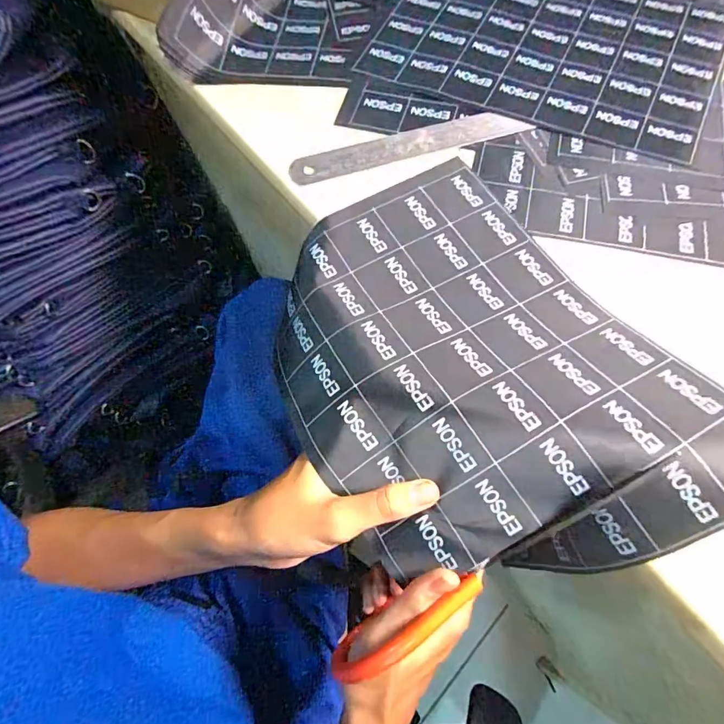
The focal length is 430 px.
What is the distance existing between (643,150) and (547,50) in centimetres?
13.4

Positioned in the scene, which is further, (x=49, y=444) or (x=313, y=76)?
(x=49, y=444)

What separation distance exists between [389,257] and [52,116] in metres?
0.496

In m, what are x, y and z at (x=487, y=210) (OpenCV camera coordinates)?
(0.091, -0.107, 0.317)

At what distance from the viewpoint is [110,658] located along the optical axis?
0.326 m

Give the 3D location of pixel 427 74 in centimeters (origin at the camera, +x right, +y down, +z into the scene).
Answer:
(5.7, -24.1, 38.5)

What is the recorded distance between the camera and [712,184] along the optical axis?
0.314 metres

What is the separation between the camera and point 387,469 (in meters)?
0.246

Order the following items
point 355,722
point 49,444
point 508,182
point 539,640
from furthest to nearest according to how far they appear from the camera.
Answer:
point 539,640
point 49,444
point 508,182
point 355,722

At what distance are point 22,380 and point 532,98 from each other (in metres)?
0.723

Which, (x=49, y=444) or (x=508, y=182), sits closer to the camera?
(x=508, y=182)

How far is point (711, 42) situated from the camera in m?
0.380

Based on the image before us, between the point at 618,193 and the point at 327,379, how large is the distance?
0.828 feet

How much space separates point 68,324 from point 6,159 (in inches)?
8.43

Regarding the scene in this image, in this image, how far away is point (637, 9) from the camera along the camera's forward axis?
407 millimetres

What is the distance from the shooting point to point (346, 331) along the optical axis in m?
0.274

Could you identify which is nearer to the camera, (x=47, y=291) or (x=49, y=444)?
(x=47, y=291)

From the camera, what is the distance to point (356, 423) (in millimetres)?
248

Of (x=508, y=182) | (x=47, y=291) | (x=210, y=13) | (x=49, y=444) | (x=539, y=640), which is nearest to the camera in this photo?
(x=508, y=182)

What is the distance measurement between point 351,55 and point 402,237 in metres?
0.209

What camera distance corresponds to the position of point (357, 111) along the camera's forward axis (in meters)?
0.371

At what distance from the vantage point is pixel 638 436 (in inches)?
8.18

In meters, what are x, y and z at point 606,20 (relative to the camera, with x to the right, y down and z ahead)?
(0.219, -0.299, 0.400)
